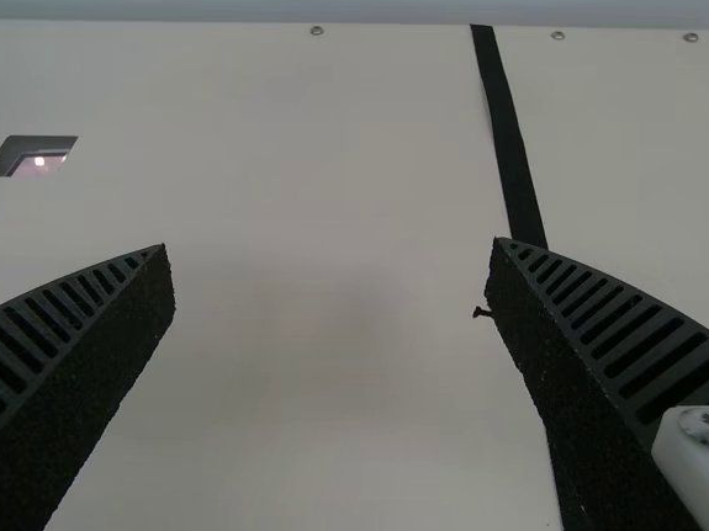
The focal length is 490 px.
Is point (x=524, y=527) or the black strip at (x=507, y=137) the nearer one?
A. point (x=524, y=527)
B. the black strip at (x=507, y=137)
A
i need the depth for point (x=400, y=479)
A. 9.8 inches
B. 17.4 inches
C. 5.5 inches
A
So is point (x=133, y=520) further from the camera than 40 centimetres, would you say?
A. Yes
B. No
B
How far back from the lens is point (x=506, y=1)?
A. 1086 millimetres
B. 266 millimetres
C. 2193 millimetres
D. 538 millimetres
D
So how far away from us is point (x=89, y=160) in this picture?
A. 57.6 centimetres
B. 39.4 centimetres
B
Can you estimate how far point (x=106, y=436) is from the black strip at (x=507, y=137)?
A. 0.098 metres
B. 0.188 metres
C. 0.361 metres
C
